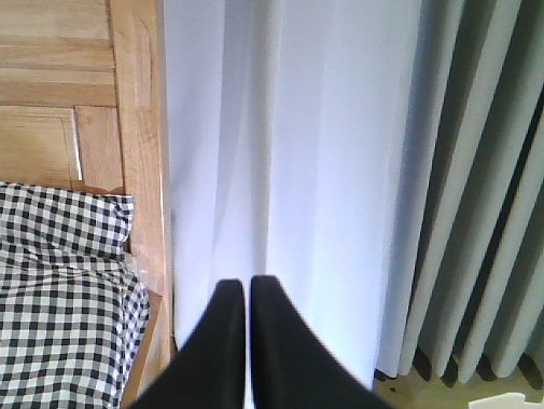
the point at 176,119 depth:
0.90m
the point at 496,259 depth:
1.14m
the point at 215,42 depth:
0.87m
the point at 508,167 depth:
1.05m
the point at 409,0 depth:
0.82m
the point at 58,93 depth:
0.76m
